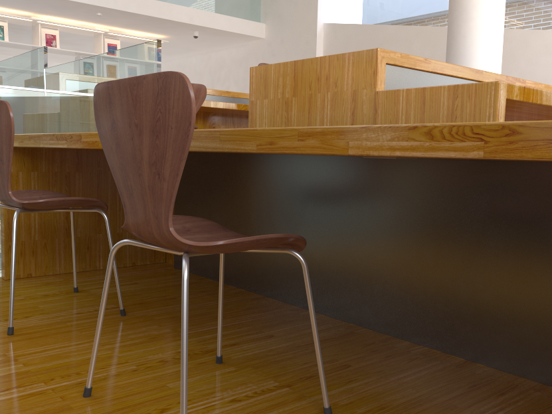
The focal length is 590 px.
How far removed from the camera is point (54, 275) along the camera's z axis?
8.49 feet

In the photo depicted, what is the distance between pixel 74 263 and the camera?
7.41ft

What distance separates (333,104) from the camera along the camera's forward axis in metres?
2.31

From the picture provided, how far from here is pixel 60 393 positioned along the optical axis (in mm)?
1340

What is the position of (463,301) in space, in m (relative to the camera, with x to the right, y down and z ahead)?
(0.52, 0.26, 1.63)

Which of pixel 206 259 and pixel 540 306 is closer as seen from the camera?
pixel 540 306

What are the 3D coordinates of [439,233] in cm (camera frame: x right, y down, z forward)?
(47, 8, 169)

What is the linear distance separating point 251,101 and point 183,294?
1784 millimetres

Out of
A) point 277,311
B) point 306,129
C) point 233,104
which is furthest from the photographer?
point 233,104

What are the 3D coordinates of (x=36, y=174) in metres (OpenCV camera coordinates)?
(-1.02, -0.14, 2.52)

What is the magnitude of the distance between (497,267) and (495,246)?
0.06 m

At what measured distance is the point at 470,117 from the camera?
1852 mm

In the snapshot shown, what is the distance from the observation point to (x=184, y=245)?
109 cm

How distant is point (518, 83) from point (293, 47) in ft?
20.0

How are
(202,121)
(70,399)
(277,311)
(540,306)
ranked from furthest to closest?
(202,121) → (277,311) → (540,306) → (70,399)

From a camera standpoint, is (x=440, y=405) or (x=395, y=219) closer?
(x=440, y=405)

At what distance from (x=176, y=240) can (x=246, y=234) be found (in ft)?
4.27

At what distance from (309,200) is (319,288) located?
314mm

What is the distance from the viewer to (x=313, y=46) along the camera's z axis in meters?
8.28

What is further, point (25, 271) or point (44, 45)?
point (44, 45)

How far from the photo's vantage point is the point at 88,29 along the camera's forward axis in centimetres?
842

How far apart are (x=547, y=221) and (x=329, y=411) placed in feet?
2.34

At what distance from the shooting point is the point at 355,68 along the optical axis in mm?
2223
